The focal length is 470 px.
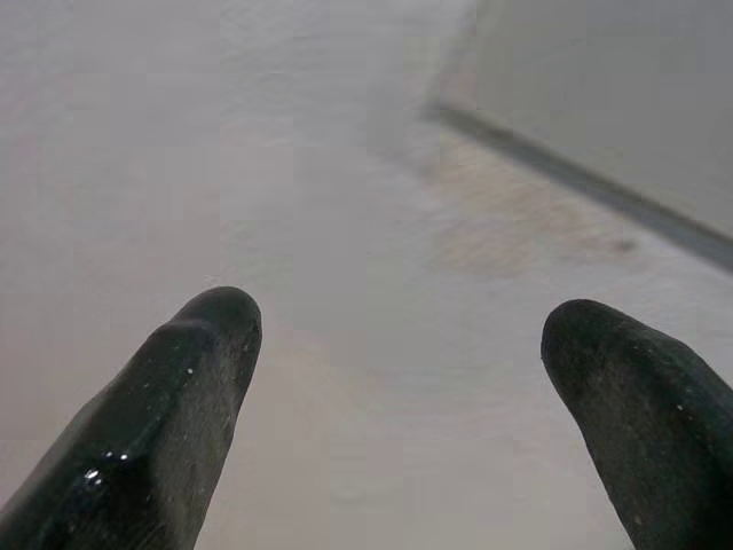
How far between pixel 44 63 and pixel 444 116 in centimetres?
13.0

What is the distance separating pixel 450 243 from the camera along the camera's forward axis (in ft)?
0.567

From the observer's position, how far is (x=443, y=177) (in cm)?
16.1

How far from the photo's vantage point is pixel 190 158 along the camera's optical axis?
16.2 centimetres

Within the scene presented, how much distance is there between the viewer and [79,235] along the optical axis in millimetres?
178

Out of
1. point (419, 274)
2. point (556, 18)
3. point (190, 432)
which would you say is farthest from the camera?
point (419, 274)

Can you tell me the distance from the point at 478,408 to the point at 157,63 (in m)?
0.182

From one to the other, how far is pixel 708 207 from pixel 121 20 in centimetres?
20.0

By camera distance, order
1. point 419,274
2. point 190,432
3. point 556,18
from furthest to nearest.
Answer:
point 419,274, point 556,18, point 190,432

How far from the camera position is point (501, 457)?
0.717 ft

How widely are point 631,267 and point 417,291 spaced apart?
80mm

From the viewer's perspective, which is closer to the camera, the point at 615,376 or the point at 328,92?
the point at 615,376

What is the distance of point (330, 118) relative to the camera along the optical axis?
0.504 feet

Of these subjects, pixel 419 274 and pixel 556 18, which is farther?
pixel 419 274

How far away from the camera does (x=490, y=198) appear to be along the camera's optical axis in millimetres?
163

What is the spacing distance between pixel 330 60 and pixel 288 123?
0.024 meters

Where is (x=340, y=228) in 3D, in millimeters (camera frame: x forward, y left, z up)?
(173, 11, 17)

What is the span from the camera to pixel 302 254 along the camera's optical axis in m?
0.178

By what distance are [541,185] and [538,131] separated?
0.019 meters

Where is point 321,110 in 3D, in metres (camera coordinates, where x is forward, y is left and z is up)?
(0.153, 0.016, 0.054)

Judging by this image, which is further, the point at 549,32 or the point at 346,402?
the point at 346,402

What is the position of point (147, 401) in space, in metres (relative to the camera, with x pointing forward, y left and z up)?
(0.060, 0.029, -0.016)

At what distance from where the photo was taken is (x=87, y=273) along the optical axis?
18.5 centimetres
